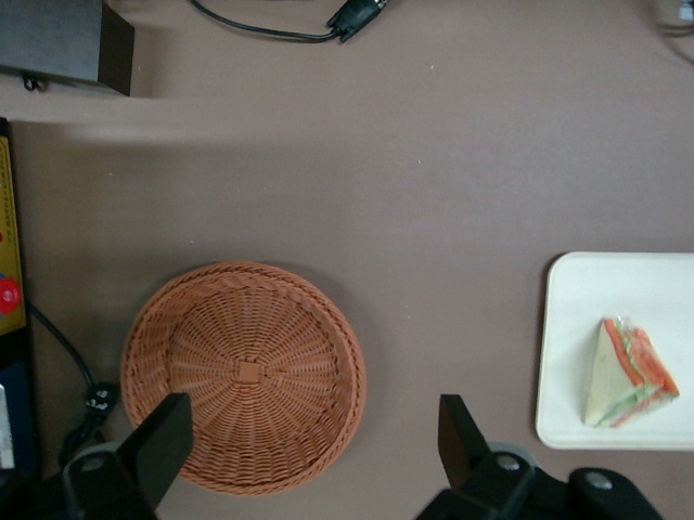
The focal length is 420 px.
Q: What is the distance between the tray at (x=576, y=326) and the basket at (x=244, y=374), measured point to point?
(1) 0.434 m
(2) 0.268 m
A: (1)
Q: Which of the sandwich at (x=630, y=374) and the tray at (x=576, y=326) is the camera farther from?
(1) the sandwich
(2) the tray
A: (2)
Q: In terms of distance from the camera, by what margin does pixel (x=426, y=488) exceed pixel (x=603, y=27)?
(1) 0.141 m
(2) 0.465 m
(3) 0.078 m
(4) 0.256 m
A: (3)
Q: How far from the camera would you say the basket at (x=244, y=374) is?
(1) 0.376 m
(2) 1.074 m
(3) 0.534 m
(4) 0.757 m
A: (3)
